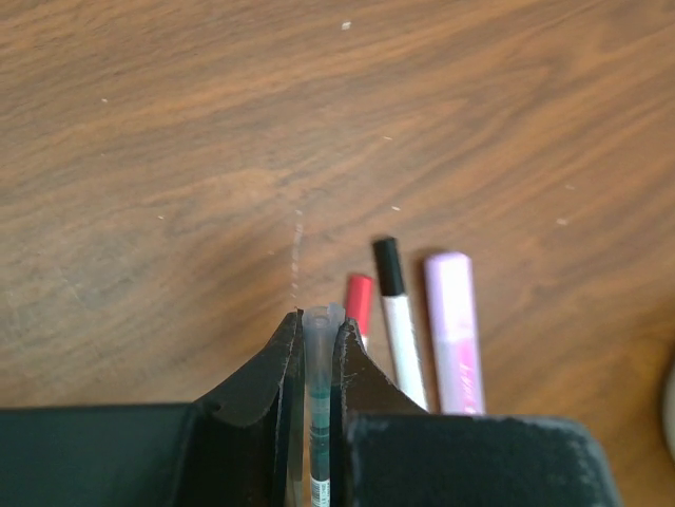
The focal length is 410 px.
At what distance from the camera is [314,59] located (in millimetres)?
208

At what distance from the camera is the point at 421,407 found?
0.071m

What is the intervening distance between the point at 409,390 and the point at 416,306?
5.84 inches

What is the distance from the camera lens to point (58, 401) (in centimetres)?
19.1

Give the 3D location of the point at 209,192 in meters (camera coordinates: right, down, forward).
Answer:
(-0.066, -0.031, 0.201)

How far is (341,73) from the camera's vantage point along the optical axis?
212 mm

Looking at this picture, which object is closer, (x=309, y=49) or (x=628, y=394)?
(x=309, y=49)

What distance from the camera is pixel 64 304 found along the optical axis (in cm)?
18.9

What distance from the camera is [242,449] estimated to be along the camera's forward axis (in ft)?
0.214

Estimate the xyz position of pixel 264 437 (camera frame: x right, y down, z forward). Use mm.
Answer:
(-16, 36, 82)

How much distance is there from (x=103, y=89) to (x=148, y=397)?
14.7 cm

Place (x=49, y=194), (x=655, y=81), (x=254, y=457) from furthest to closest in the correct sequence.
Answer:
(x=655, y=81) > (x=49, y=194) > (x=254, y=457)

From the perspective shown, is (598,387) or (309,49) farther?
(598,387)

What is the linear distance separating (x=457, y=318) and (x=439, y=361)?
2.6 cm

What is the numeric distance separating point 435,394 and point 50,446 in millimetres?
225

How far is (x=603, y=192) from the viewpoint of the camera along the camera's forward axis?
0.827ft

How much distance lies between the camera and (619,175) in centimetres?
25.4

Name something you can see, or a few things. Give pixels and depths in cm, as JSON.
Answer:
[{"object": "thicker pink pen", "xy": [454, 327], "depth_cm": 21.6}, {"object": "red cap", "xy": [360, 296], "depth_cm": 21.2}, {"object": "black cap", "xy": [388, 259], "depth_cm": 21.5}]
